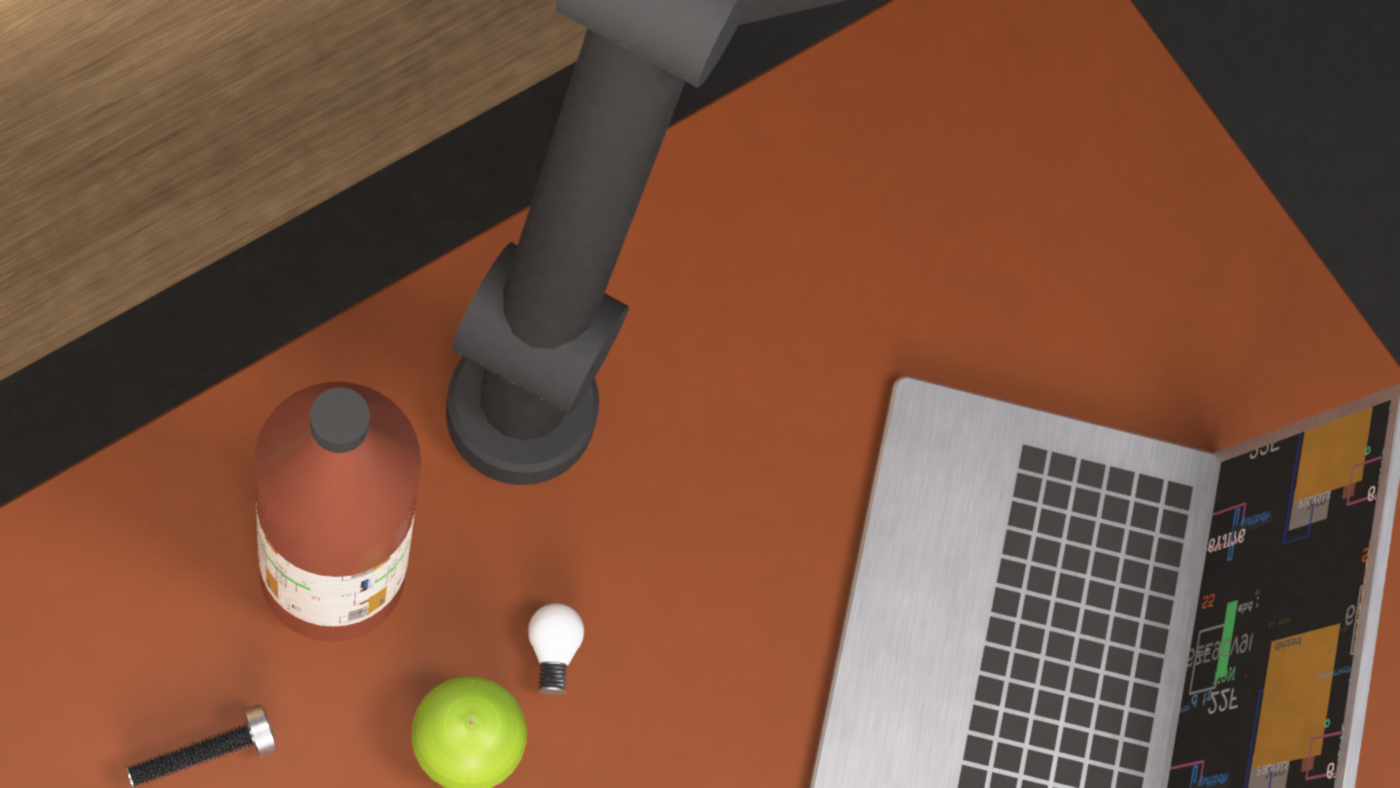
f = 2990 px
1. Estimate the real-world distance between the spot at <1177, 715> and the bolt seen at <210, 748>.
a) 1.9 feet b) 3.3 feet
a
2. From where this photo was taken, how far away is the bolt seen at <210, 748>?
a) 5.7 feet b) 11.7 feet c) 8.2 feet
a
3. How long would a straight line from the bottle seen at <335, 509> to the laptop seen at <1110, 602> be?
a) 3.5 feet b) 1.8 feet
b
4. Tell me the distance from the viewpoint to the laptop seen at <1110, 602>.
a) 6.1 feet b) 2.2 feet c) 1.3 feet d) 3.7 feet
a
5. Report the point-to-point distance between the spot at <366, 208> and the bulb seen at <555, 644>.
a) 1.7 feet b) 3.5 feet c) 7.2 feet d) 0.8 feet
b
6. Could you estimate how far the spot at <233, 447> is from the camera?
a) 12.4 feet b) 2.9 feet c) 6.0 feet
c
